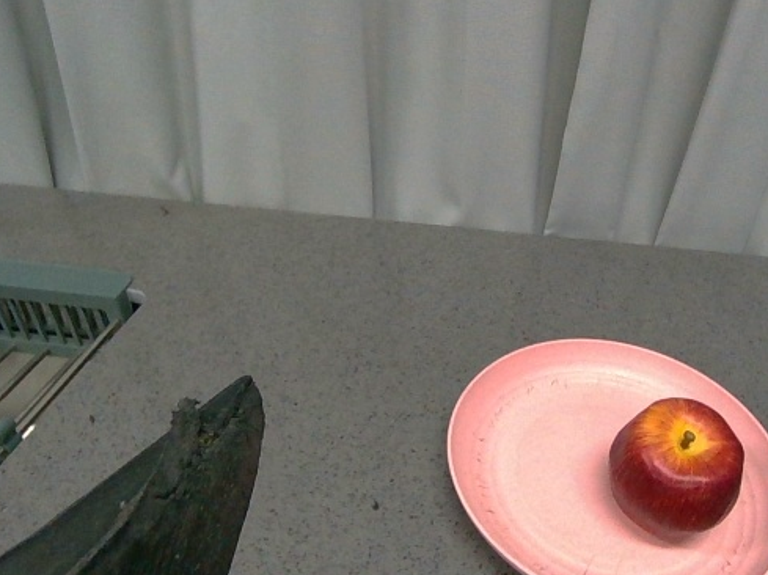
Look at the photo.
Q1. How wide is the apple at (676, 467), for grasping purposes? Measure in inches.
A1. about 3.2 inches

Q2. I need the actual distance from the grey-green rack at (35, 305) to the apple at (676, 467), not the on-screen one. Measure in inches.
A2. about 24.0 inches

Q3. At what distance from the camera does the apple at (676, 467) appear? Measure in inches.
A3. about 14.2 inches

